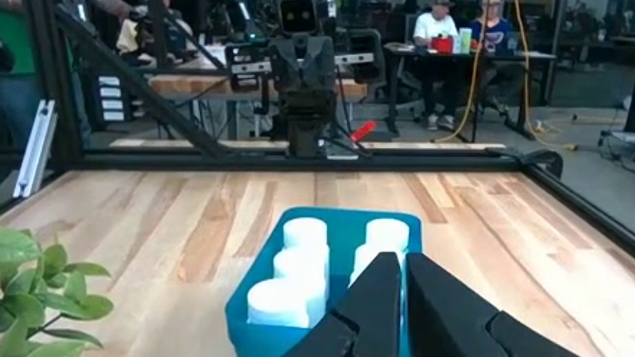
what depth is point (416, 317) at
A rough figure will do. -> 86mm
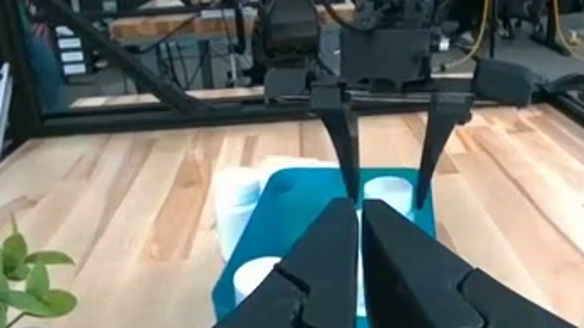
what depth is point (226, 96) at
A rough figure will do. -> 852mm
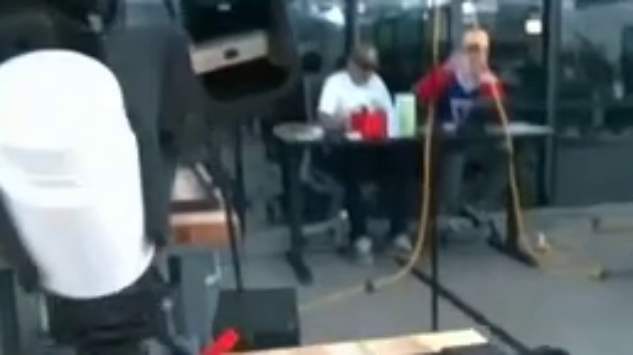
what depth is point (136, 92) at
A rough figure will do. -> 286mm
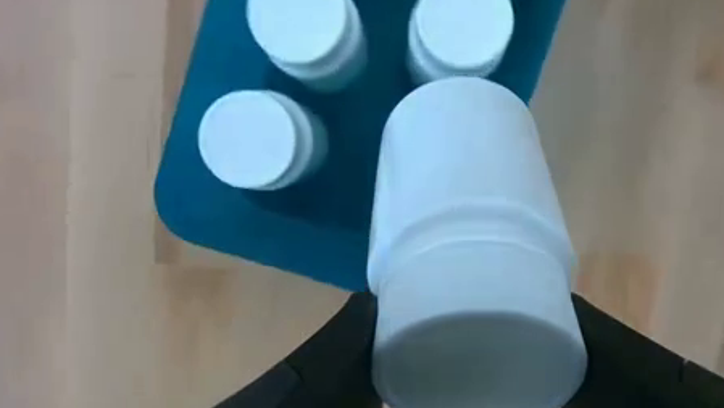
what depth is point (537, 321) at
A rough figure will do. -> 74mm
